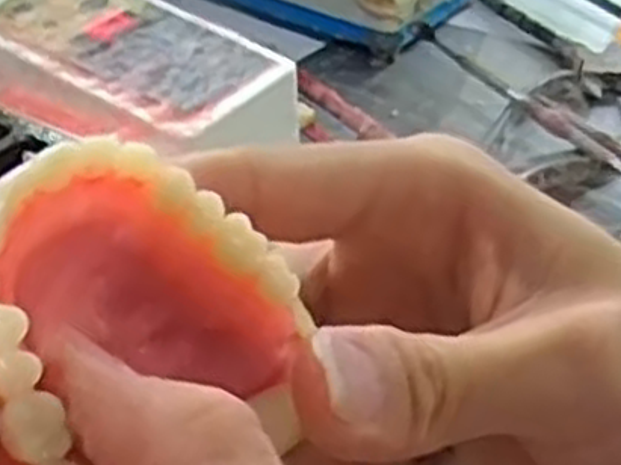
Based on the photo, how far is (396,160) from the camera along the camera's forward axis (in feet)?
0.67

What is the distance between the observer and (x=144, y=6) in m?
0.38

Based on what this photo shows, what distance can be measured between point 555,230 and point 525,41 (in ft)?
1.04

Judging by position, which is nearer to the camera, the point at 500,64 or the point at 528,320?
the point at 528,320

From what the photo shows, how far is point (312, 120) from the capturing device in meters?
0.43

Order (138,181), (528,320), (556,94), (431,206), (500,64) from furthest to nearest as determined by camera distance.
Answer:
1. (500,64)
2. (556,94)
3. (431,206)
4. (528,320)
5. (138,181)

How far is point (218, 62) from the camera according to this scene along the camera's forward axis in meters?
0.35

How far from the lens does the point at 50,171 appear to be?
6.17 inches

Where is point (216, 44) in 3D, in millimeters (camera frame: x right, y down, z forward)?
(-32, -64, 365)

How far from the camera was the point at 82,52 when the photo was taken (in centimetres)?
35.6

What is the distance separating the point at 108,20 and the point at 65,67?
35 mm

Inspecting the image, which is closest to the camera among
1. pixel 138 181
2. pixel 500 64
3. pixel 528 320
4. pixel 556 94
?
pixel 138 181

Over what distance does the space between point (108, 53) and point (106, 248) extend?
20.3 cm

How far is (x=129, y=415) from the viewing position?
0.457 feet

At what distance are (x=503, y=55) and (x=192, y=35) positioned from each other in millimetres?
197

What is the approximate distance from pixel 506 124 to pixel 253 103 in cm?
13.6

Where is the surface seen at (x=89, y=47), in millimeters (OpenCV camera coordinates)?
(-73, -62, 358)

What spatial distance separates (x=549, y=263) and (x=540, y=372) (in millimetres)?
30

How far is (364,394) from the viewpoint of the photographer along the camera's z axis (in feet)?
0.54

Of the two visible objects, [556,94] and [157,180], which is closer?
[157,180]

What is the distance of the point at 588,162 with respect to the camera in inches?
15.94

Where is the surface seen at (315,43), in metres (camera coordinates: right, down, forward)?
(0.002, -0.090, 0.507)

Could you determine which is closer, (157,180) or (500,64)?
(157,180)
